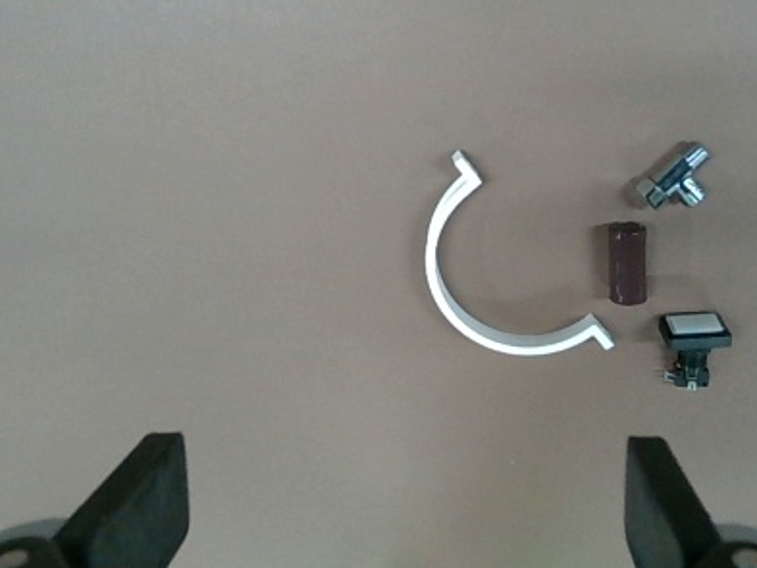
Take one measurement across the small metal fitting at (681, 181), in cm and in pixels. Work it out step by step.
Actual size ≈ 3.8 cm
Opposite edges: (667, 164), (698, 201)
Apparent size = √((698 − 667)² + (201 − 164)²) = 48 px
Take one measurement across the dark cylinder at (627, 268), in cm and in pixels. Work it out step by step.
Actual size ≈ 6.6 cm
Opposite edges: (627, 222), (627, 305)
Apparent size = 305 − 222 = 83 px
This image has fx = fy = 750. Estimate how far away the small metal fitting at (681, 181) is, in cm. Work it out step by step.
Depth = focal length × actual size ÷ apparent size = 750 × 3.8 ÷ 48 = 59.4 cm
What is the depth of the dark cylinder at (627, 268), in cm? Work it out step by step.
Depth = focal length × actual size ÷ apparent size = 750 × 6.6 ÷ 83 = 59.6 cm
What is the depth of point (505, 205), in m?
0.595
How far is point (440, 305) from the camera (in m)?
0.596
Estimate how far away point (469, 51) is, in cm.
56.5
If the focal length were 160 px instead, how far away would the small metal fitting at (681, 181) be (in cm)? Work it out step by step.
Depth = focal length × actual size ÷ apparent size = 160 × 3.8 ÷ 48 = 12.7 cm
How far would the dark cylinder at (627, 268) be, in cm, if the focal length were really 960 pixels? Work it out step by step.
Depth = focal length × actual size ÷ apparent size = 960 × 6.6 ÷ 83 = 76.3 cm
